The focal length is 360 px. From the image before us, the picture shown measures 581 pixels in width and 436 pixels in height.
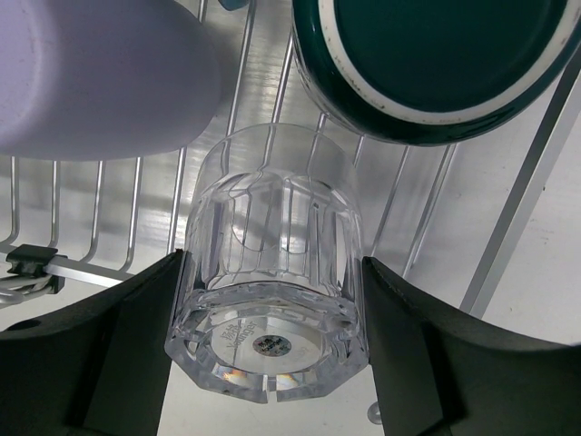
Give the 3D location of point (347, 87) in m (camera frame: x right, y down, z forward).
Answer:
(0.016, -0.037, 0.100)

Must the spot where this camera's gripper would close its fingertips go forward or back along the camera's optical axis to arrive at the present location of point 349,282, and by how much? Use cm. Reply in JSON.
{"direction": "back", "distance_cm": 2.5}

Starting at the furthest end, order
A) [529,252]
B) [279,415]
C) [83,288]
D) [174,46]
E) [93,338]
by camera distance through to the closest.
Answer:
1. [279,415]
2. [83,288]
3. [529,252]
4. [174,46]
5. [93,338]

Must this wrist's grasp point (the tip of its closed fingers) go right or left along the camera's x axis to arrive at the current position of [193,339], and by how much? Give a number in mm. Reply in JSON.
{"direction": "left", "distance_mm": 25}

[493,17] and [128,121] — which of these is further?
[128,121]

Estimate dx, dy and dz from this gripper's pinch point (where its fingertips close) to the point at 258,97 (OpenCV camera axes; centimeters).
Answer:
(-1.4, -9.6, 7.7)

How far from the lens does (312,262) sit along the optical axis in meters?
0.12

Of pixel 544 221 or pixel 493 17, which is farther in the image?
pixel 544 221

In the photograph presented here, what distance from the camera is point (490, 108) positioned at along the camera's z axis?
0.10 metres

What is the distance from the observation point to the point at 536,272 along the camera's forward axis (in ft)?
0.84

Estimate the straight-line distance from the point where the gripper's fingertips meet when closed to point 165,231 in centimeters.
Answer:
13.9

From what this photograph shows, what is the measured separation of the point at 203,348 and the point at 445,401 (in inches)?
3.04

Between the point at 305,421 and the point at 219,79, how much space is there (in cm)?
28.3

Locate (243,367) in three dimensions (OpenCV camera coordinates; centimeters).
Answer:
(-1.6, 5.1, 12.3)

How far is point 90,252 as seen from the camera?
263 mm

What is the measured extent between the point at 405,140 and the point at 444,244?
16.7 cm

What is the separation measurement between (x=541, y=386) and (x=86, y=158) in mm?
141

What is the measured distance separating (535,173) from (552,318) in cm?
18.7

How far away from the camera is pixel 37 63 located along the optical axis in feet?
0.27

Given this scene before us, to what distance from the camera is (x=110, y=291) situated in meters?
0.10

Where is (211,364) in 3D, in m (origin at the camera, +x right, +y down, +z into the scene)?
(-0.027, 0.050, 0.122)

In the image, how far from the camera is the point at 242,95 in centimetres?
22.7

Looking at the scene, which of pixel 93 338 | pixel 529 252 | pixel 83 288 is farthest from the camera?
pixel 83 288

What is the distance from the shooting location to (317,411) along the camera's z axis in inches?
12.02

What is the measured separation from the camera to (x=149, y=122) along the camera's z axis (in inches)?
5.20

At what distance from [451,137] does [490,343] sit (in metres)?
0.07

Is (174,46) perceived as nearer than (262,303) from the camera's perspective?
No
